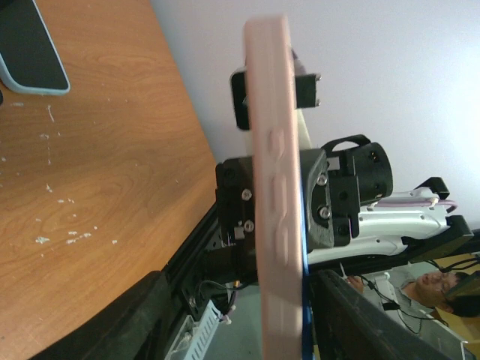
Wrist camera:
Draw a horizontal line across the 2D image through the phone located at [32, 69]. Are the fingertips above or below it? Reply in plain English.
The fingertips appear below the phone located at [32, 69] in the 2D image.
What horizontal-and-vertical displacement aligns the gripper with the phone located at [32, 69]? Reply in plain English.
221 millimeters left and 50 millimeters up, then it's aligned.
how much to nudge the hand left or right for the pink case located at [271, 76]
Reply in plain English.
7 millimeters right, roughly.
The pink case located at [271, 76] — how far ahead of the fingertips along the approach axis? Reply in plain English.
Close to 5 millimeters.
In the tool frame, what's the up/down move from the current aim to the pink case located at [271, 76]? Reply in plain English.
It's 64 millimeters up.
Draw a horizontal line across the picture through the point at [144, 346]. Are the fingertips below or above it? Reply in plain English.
In the picture, the fingertips are above the point at [144, 346].
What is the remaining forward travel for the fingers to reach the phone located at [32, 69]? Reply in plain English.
253 millimeters along the approach axis.
